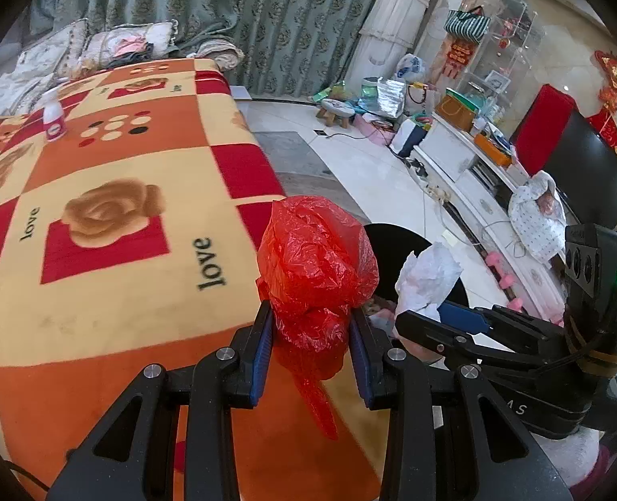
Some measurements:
Of pixel x=451, y=208 and pixel x=211, y=49, the more distant from the viewpoint is pixel x=451, y=208.
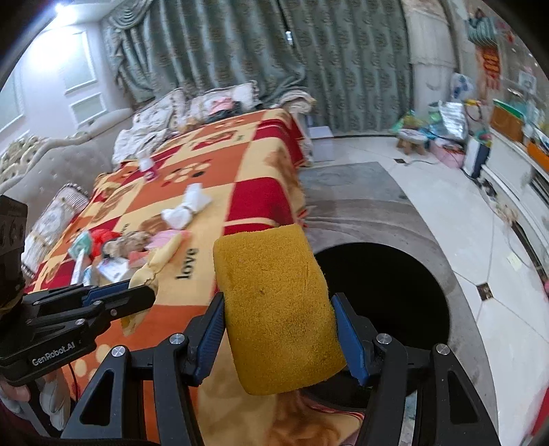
Of pixel x=254, y=126 and pixel x=191, y=227, the more distant from the viewpoint is pixel x=254, y=126.
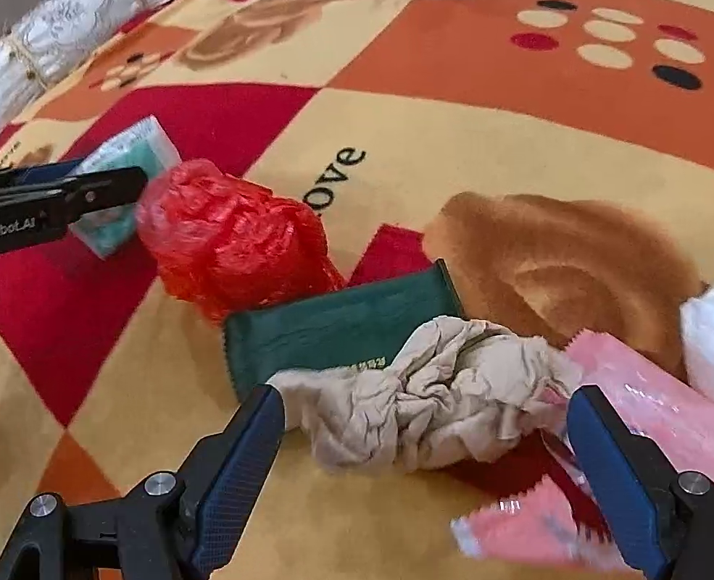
Of pixel x=555, y=6 and pixel x=684, y=298, the more distant from the viewpoint is pixel x=555, y=6.
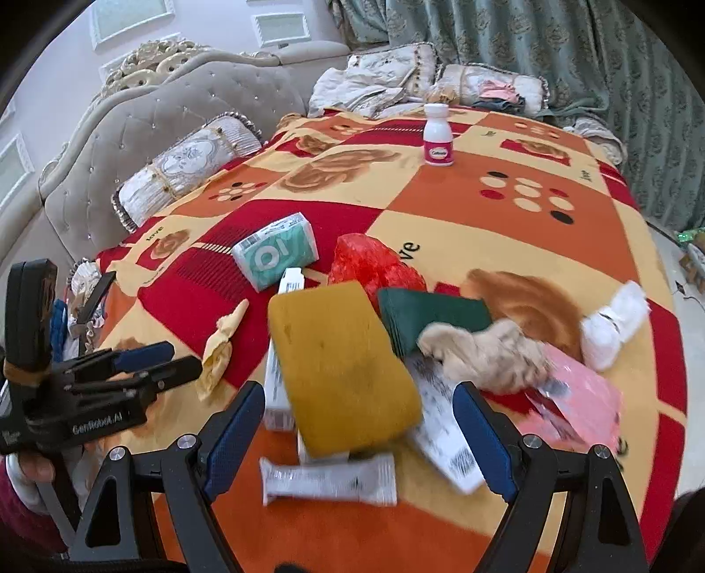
Of pixel x=184, y=200 and pixel x=404, y=204, the more distant from the viewpoint is pixel x=184, y=200.
